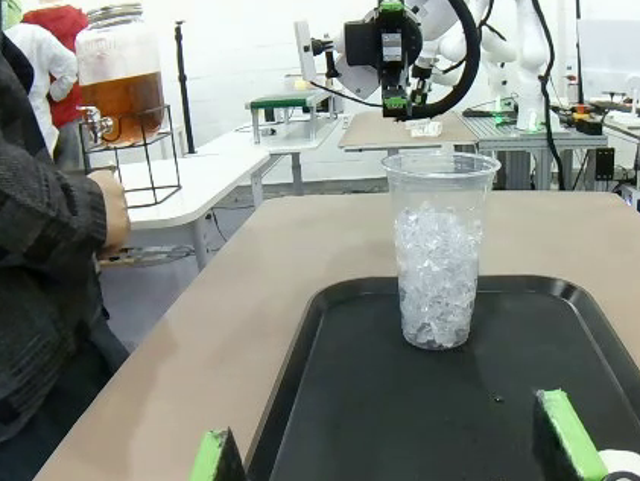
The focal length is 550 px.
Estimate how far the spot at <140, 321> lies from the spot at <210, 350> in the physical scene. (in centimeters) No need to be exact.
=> 209 centimeters
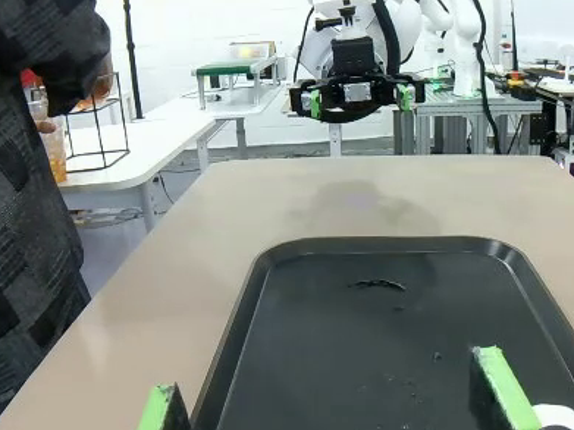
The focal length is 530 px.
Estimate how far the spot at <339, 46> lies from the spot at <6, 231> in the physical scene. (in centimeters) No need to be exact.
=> 41 centimeters
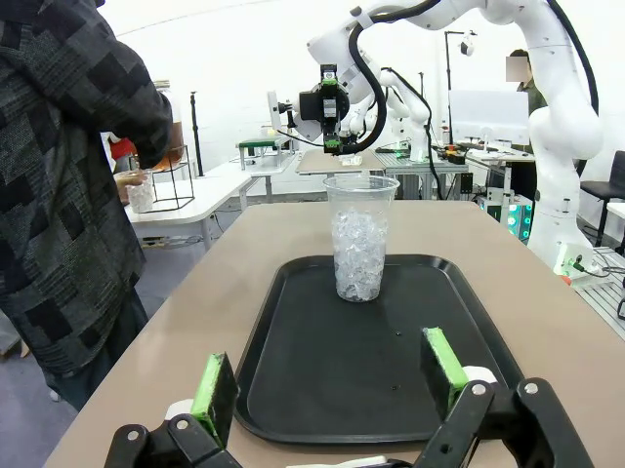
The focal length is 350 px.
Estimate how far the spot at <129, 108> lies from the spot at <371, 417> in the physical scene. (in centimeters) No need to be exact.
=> 48 centimeters
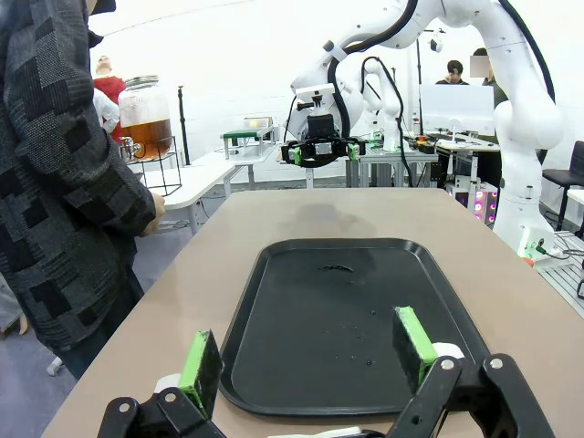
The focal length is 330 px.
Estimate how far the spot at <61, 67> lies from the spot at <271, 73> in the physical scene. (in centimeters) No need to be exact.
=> 340 centimeters
